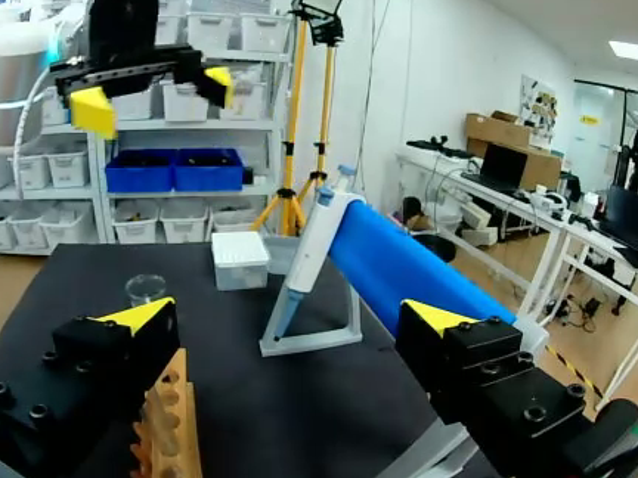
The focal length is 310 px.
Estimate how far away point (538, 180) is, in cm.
244.9
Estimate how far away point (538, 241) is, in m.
2.648
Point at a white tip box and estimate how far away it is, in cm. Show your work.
Location: (242, 258)
Edge pixels: (214, 262), (268, 257)
Size in the image = sqrt((268 - 214)^2 + (262 - 257)^2) = 54 px
True size ≈ 10.4 cm
Distance = focal length * true size / size in the image = 310 * 10.4 / 54 = 59.7 cm
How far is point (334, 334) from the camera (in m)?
0.464
